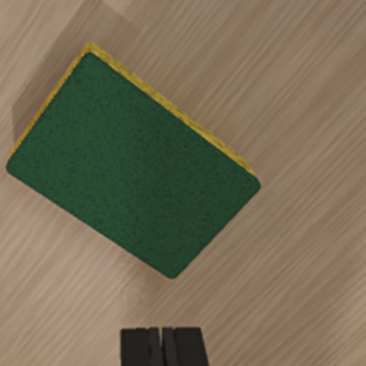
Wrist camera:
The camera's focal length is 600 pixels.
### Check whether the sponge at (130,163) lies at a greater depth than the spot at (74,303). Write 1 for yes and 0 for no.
0

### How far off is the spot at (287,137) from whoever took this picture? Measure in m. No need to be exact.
0.26 m.

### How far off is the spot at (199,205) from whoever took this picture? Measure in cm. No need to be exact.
24 cm.

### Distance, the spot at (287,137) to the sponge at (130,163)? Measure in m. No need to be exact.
0.07 m.

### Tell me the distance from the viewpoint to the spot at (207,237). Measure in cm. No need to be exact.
25 cm.

